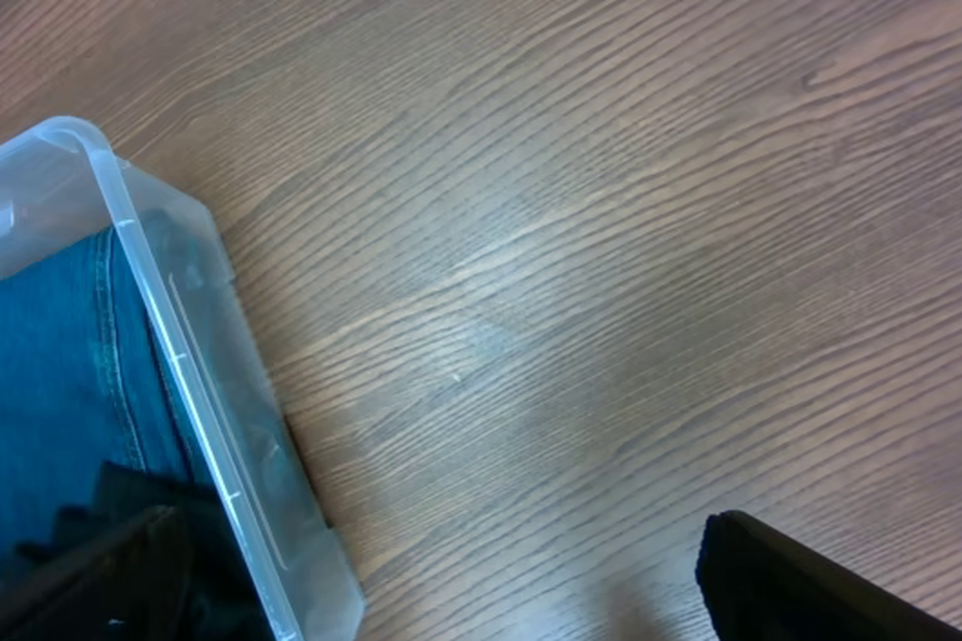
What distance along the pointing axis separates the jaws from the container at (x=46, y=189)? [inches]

It's 11.4 in.

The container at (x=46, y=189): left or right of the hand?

That's left.

